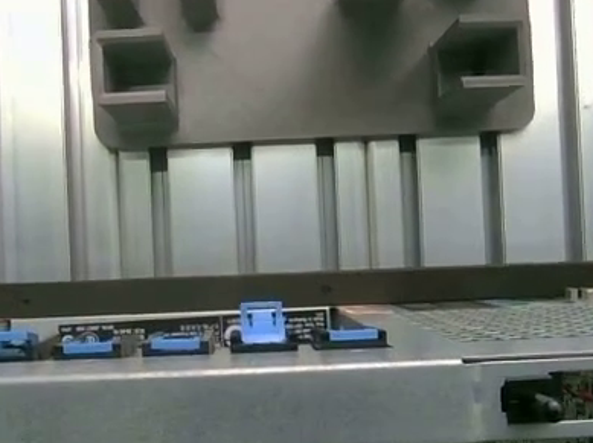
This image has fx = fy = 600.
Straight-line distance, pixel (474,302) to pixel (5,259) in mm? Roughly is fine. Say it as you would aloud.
Two hundred seventeen millimetres
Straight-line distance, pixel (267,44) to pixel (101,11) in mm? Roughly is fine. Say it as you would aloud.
Seventy-six millimetres
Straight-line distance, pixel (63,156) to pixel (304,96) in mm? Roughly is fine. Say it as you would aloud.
One hundred seventeen millimetres
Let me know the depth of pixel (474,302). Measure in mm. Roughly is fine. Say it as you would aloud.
Two hundred sixty-seven millimetres
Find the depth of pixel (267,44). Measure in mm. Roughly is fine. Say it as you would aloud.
Two hundred eighty-eight millimetres
